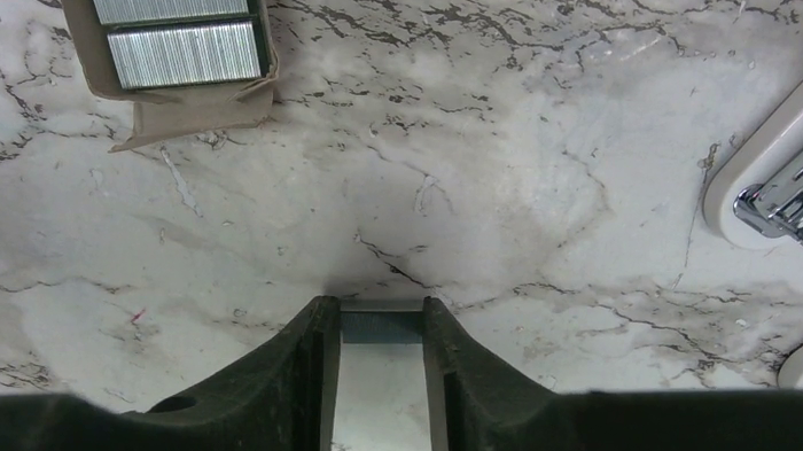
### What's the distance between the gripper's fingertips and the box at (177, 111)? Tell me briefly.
The fingertips are 7.6 centimeters from the box.

